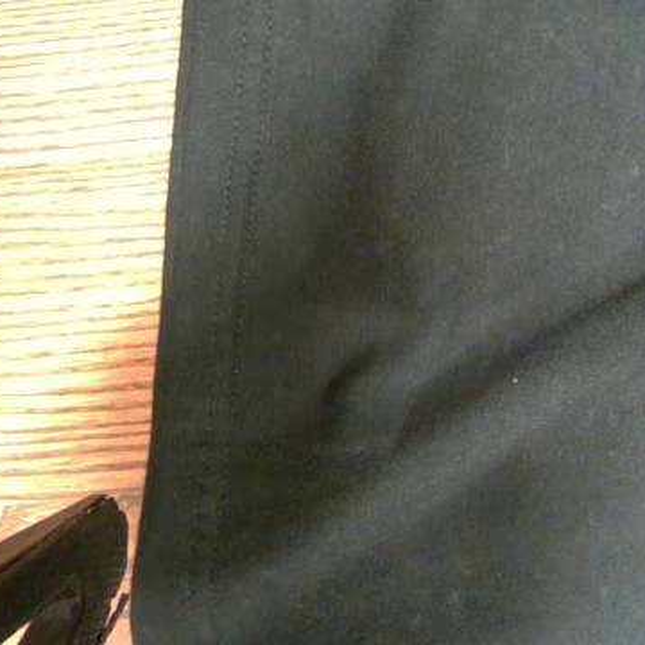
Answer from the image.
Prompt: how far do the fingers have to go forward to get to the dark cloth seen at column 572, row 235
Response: 0.078 meters.

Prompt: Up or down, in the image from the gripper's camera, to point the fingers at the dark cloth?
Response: Up.

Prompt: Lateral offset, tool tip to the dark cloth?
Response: Right: 0.045 meters.

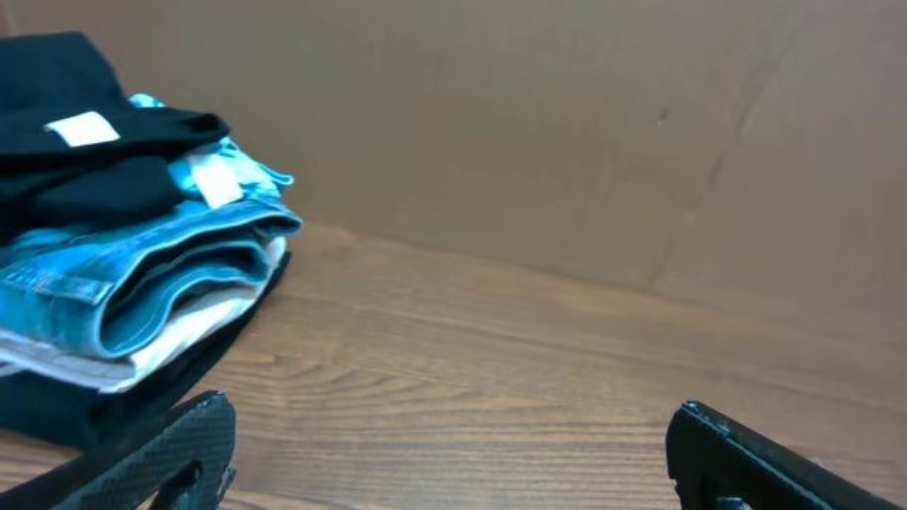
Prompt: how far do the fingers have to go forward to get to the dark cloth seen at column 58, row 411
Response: 0.134 meters.

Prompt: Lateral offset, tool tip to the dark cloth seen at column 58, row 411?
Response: Left: 0.239 meters.

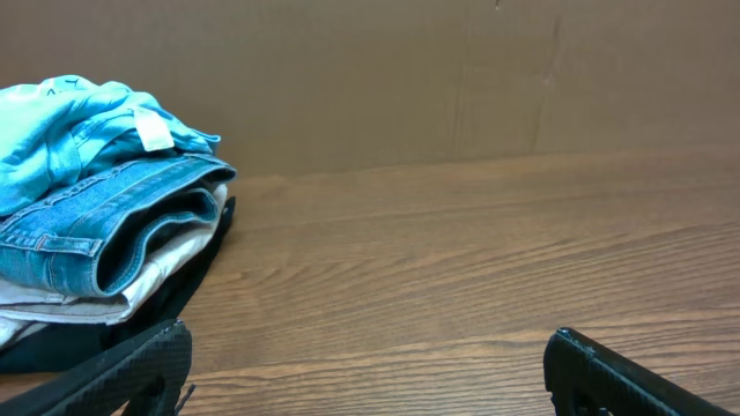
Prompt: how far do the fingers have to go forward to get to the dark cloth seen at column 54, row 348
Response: 0.135 meters.

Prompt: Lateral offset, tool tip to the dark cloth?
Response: Left: 0.239 meters.

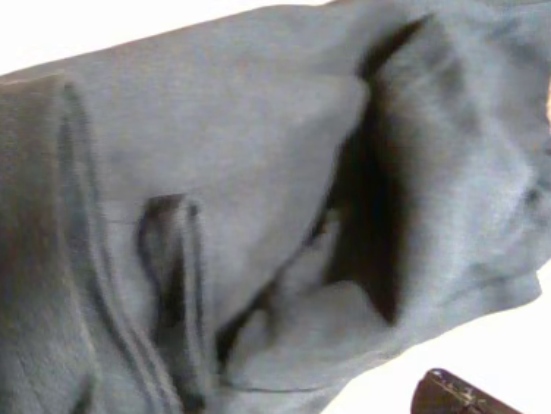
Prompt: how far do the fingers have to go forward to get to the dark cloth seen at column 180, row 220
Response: 0.065 meters.

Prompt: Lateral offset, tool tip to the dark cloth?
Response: Left: 0.007 meters.

